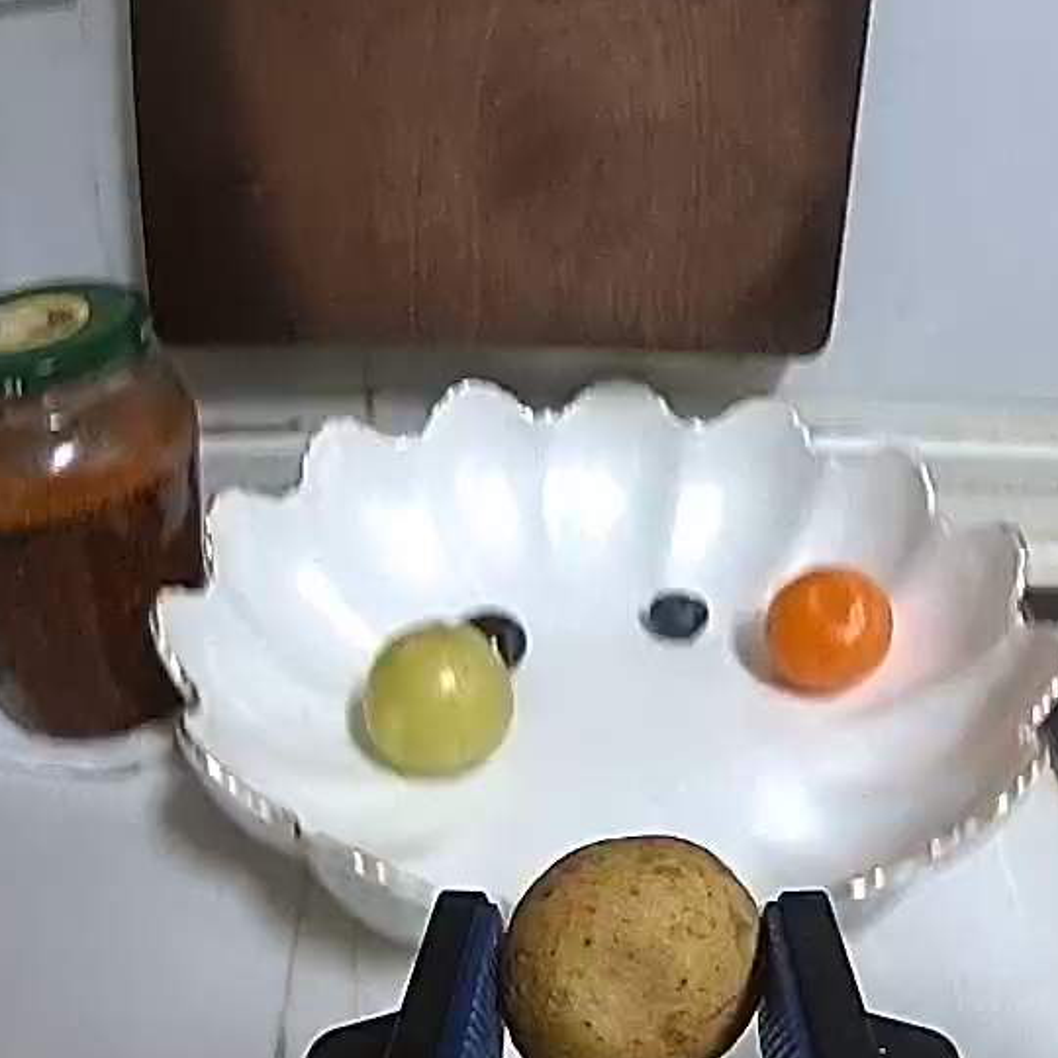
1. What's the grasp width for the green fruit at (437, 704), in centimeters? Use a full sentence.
The true width of the green fruit at (437, 704) is 4.9 cm.
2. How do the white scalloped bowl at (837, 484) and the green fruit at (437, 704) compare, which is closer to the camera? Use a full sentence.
Comparing the white scalloped bowl at (837, 484) and the green fruit at (437, 704), the smaller distance from the camera belongs to the green fruit.
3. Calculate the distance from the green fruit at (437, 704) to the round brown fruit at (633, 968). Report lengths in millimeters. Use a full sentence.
A string stretched from the green fruit at (437, 704) to the round brown fruit at (633, 968) would measure 263 mm.
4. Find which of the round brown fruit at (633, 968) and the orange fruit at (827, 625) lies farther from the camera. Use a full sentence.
Ranking the round brown fruit at (633, 968) and the orange fruit at (827, 625) by depth, the farther comes out as the orange fruit.
